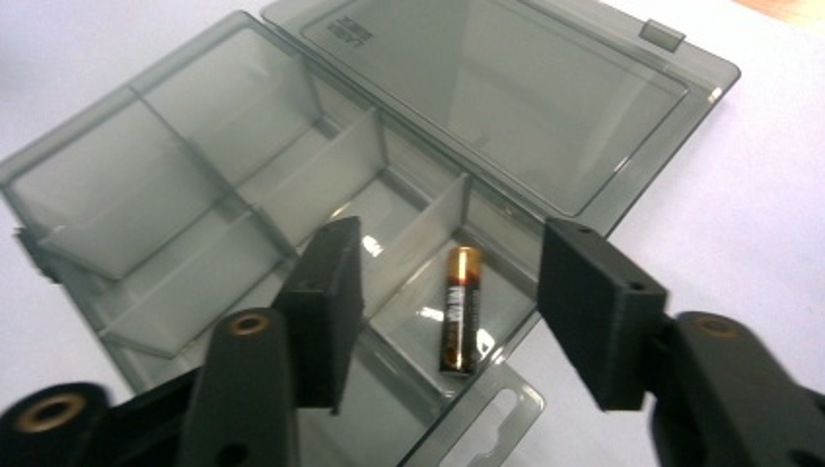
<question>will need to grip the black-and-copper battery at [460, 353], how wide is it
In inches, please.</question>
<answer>around 0.5 inches</answer>
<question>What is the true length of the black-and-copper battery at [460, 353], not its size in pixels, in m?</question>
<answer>around 0.051 metres</answer>
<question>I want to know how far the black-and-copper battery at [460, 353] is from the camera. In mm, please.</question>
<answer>around 160 millimetres</answer>
